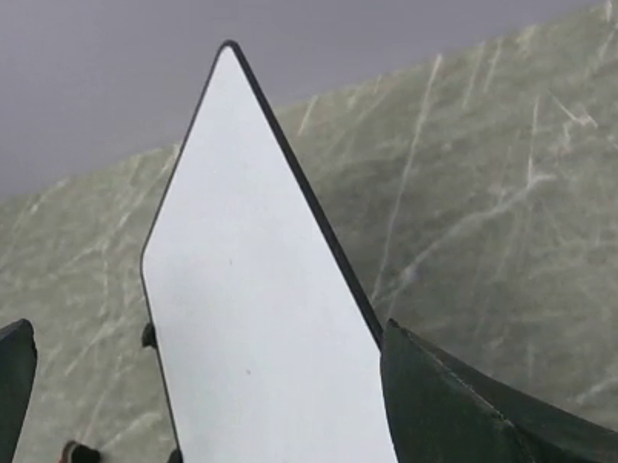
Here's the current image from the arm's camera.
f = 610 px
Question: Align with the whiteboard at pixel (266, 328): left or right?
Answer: right

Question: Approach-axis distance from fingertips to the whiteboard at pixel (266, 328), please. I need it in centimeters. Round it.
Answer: 16 cm

